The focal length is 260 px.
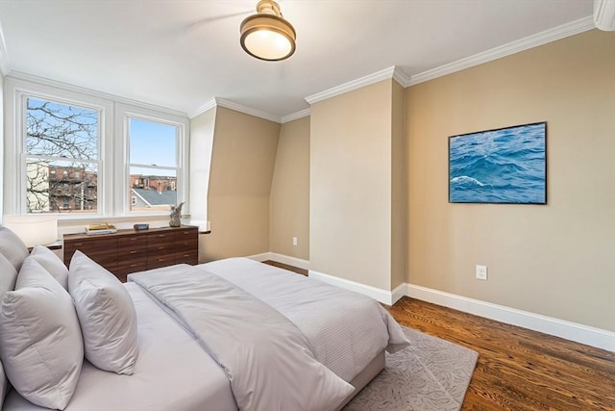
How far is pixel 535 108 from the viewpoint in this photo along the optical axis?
239cm

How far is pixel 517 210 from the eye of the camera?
8.16ft

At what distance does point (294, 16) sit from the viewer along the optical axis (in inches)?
81.7

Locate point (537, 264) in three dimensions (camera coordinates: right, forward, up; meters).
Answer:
(2.10, 2.39, -0.53)

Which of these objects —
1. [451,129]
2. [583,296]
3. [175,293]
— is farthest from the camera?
[451,129]

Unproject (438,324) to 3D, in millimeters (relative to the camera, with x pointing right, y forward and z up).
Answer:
(1258, 2518, -1143)

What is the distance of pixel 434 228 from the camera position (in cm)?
300

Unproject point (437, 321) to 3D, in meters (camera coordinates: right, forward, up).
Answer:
(1.28, 2.57, -1.14)

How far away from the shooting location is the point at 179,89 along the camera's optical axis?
344cm

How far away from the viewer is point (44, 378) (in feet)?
2.72

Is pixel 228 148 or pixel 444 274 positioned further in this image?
pixel 228 148

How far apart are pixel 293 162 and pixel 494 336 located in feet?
11.5

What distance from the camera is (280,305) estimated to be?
1.56 m

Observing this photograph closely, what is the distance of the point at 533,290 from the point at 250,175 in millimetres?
3965

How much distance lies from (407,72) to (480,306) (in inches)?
104

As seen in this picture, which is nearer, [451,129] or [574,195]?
[574,195]

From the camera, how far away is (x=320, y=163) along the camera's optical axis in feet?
11.9

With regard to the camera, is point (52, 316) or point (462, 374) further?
point (462, 374)

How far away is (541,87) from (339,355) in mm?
2862

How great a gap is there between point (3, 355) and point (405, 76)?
3.68 m

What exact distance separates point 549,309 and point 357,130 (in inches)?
101

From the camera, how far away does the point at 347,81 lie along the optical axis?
10.5ft

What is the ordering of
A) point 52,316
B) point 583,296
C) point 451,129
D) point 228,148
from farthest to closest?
point 228,148 → point 451,129 → point 583,296 → point 52,316
